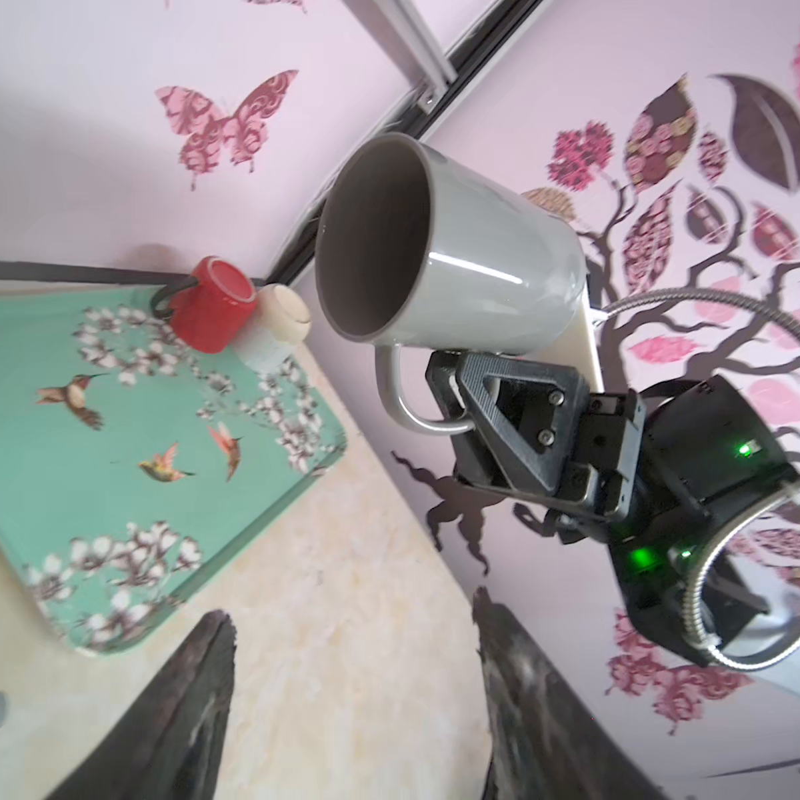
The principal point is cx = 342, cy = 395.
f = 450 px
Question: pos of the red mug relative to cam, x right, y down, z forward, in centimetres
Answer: (-17.4, -8.2, 54.3)

